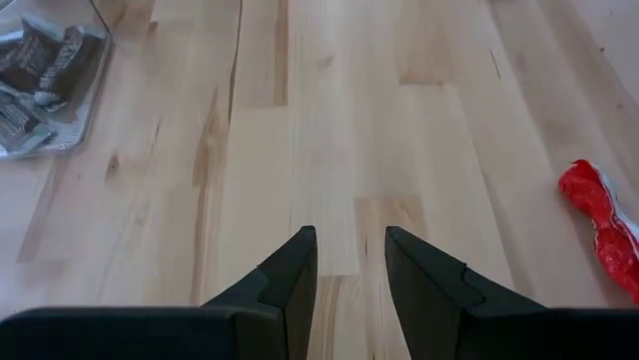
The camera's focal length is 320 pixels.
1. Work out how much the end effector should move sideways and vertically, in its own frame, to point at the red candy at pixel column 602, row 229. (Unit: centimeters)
right by 14 and down by 3
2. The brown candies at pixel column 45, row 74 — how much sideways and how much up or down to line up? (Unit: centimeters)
left by 23 and up by 5
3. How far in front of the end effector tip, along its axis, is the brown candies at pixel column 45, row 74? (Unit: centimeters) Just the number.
17
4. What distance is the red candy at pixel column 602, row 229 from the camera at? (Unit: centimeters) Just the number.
17
